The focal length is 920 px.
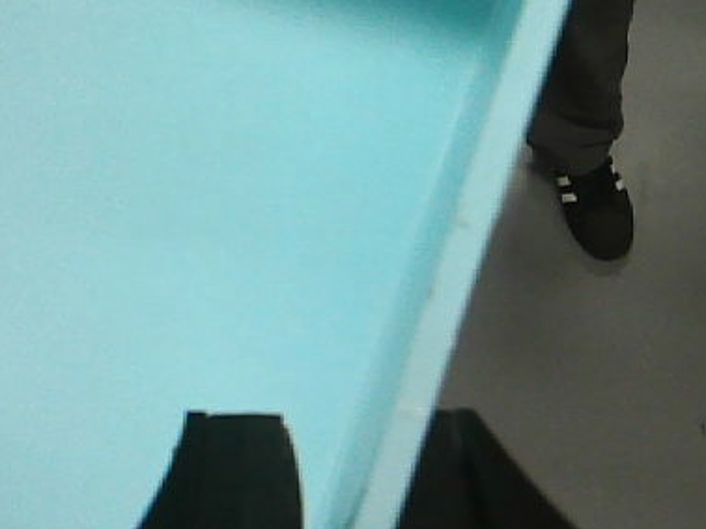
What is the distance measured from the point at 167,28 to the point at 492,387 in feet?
3.775

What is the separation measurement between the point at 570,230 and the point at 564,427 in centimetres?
27.4

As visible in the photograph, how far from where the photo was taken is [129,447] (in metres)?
0.209

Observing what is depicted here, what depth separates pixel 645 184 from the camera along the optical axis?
1385 mm

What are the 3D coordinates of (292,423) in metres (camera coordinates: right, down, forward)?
(-0.014, 0.036, 0.211)

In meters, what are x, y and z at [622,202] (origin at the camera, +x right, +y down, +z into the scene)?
(0.375, -0.087, 1.298)

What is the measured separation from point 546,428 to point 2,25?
116.7 centimetres

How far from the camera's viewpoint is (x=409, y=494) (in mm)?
98

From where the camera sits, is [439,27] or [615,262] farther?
[615,262]

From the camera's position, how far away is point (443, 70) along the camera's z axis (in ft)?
0.695

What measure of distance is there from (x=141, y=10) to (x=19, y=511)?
0.115 metres

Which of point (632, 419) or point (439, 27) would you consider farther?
point (632, 419)

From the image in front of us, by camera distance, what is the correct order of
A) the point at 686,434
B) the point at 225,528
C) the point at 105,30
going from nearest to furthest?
the point at 225,528, the point at 105,30, the point at 686,434

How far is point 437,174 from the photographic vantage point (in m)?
0.215

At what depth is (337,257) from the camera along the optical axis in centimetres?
21.1

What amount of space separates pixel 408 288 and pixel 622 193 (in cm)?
115.5

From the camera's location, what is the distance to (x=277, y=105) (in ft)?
0.675

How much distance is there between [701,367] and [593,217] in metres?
0.261

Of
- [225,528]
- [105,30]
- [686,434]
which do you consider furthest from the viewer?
[686,434]

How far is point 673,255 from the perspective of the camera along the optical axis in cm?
136.7

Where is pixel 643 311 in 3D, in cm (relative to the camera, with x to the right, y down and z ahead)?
(41.5, 6.6, 134.2)

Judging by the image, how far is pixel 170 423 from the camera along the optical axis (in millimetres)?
211

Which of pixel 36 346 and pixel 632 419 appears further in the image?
pixel 632 419
